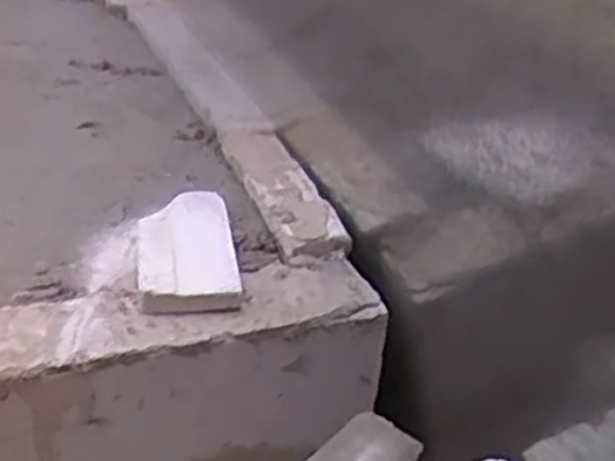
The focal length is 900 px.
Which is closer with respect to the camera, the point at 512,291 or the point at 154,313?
the point at 512,291

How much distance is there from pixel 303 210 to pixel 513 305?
0.310 metres

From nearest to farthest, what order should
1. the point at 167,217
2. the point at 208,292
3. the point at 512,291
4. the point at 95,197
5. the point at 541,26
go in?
the point at 541,26 < the point at 512,291 < the point at 208,292 < the point at 167,217 < the point at 95,197

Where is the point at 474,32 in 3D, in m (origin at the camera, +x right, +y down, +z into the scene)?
(0.116, -0.138, 0.629)

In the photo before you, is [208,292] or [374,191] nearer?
[208,292]

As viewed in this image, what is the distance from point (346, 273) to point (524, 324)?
248 mm

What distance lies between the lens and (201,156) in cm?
114.6

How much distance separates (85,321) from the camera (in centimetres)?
82.4

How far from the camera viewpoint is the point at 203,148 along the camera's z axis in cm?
115.7

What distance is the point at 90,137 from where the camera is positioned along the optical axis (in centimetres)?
120.0

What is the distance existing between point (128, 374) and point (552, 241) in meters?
0.409

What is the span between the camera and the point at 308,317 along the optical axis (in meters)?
0.886

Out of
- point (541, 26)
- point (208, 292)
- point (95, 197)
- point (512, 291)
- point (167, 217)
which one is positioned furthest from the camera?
point (95, 197)

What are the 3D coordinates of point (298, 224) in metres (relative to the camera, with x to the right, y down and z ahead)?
(-0.010, -0.006, 0.970)

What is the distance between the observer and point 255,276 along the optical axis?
0.921 m

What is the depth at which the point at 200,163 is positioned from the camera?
1126 mm

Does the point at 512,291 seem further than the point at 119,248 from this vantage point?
No

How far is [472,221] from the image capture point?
716 millimetres

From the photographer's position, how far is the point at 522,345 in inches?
30.61

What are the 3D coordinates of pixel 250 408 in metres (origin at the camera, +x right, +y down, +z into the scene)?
(-0.057, 0.178, 0.892)

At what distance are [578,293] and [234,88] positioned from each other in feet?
2.546

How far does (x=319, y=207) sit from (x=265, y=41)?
0.469m

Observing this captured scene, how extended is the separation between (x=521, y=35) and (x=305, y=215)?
448mm
